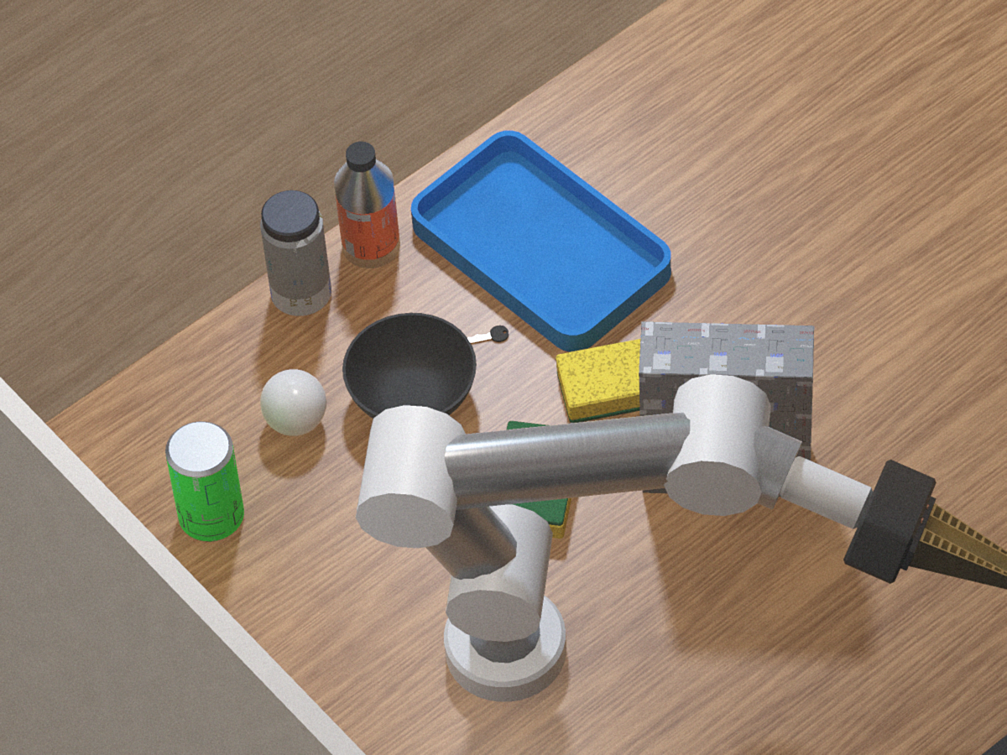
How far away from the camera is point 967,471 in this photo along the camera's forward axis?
406.4 centimetres

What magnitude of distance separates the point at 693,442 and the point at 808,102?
72.3 cm

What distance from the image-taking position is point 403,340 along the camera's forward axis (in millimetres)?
4162

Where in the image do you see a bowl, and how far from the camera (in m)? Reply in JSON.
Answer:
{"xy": [409, 364], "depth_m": 4.165}

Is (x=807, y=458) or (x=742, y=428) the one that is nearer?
(x=742, y=428)

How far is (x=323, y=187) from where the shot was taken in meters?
5.505

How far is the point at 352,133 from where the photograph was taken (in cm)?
555.8

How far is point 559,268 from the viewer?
4.231m

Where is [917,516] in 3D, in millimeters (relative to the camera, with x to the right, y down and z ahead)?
(377, 126, 3726)

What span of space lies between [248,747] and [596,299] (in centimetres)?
87.4

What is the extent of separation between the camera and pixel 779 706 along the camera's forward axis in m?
3.915

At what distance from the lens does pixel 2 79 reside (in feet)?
18.512

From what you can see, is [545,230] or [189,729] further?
[545,230]

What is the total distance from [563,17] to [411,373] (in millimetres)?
1592

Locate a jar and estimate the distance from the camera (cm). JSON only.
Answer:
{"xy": [295, 253], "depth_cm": 412.1}

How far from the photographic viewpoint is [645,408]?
3946 millimetres

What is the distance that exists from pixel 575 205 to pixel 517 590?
61.8 cm

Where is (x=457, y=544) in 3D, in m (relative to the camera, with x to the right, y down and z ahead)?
(-0.042, 0.153, 3.761)
